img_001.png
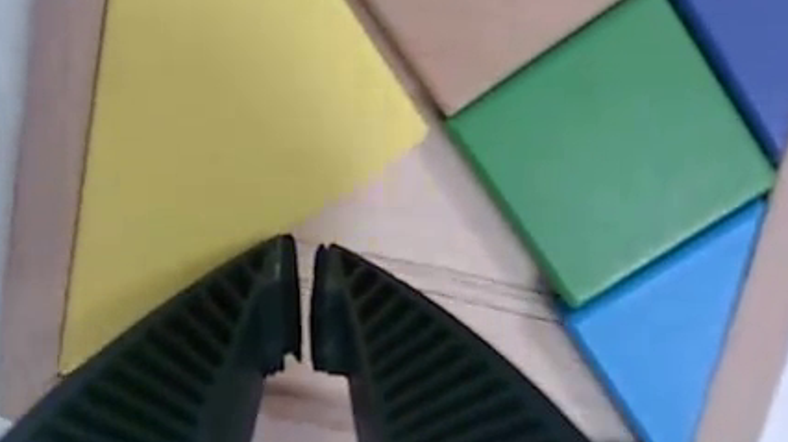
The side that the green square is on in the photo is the right.
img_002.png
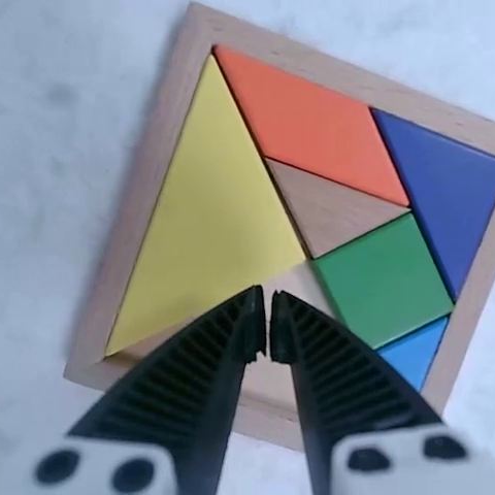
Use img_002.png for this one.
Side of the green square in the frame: right.
